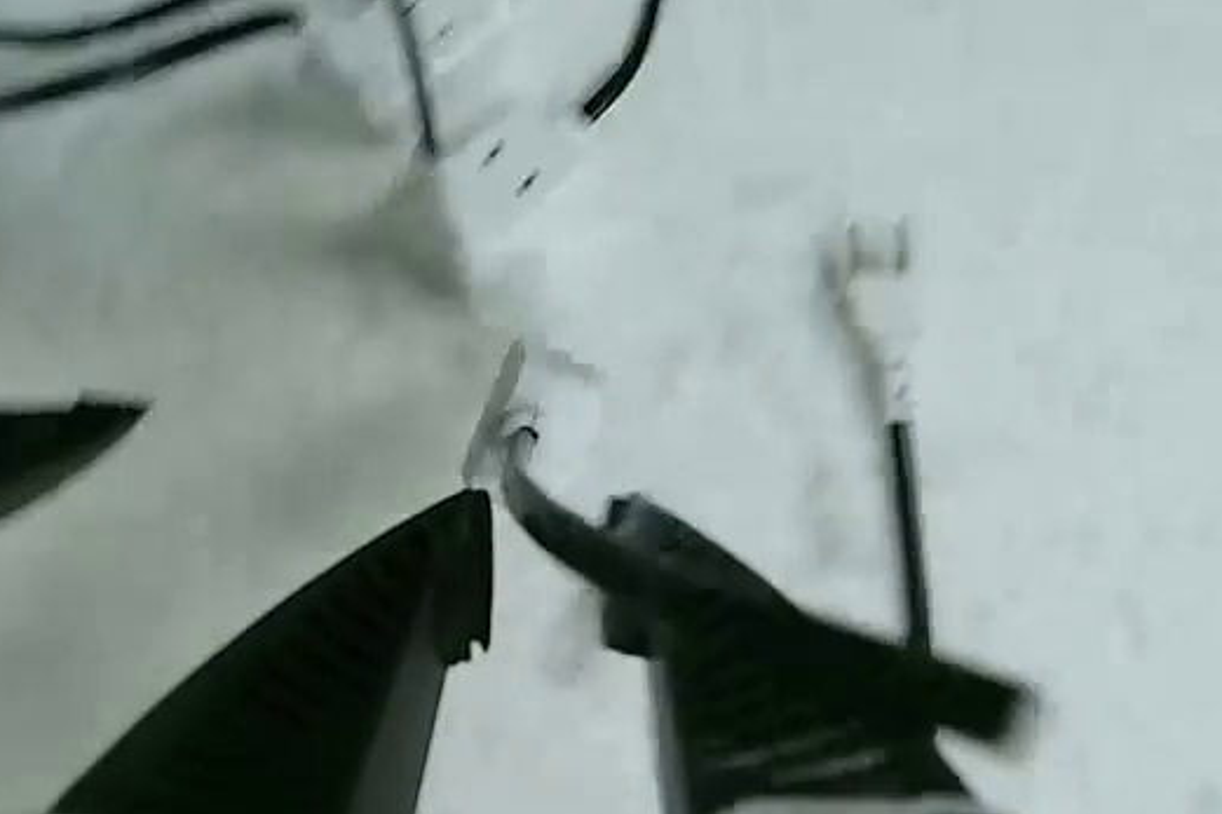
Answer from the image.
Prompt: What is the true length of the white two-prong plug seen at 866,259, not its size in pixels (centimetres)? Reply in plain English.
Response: The object referred to as the white two-prong plug seen at 866,259 is roughly 4.6 cm long.

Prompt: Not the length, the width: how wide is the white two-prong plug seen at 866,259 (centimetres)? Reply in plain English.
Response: The true width of the white two-prong plug seen at 866,259 is 1.8 cm.

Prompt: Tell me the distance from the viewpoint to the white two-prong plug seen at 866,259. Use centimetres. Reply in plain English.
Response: The camera sees the white two-prong plug seen at 866,259 at a depth of 28.1 cm.

